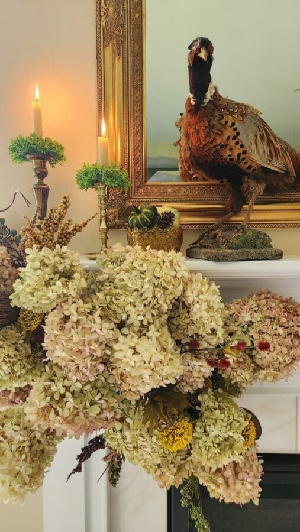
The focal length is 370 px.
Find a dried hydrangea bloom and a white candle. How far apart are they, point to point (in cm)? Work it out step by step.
Dried hydrangea bloom: pixel (72, 403), depth ≈ 68.7 cm
White candle: pixel (36, 113), depth ≈ 87.9 cm
Gap in the image plane ≈ 62.3 cm
Depth gap = 87.9 - 68.7 = 19.2 cm
Distance = √(gap in the image plane² + depth gap²) = √(62.3² + 19.2²) = 65.2 cm
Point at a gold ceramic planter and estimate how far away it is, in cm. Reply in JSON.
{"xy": [157, 238], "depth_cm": 81.8}
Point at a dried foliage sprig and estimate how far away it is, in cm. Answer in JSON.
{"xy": [51, 228], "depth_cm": 76.3}
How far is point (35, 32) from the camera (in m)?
1.00
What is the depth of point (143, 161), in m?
1.00
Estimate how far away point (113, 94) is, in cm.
98.9
